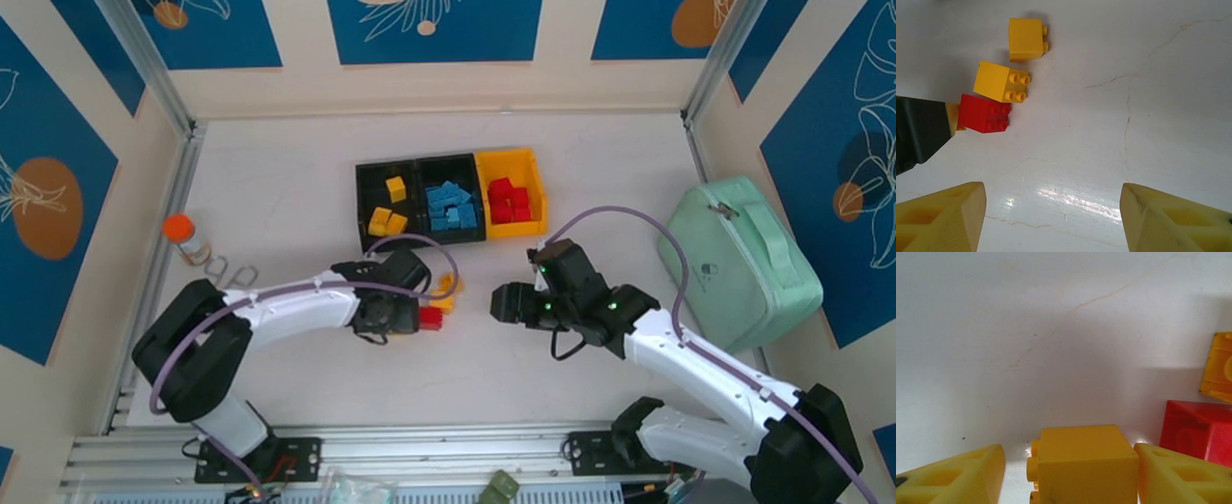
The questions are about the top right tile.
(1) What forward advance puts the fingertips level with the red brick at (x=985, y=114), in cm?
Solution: 12.0 cm
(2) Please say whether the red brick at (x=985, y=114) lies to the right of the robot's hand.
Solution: nope
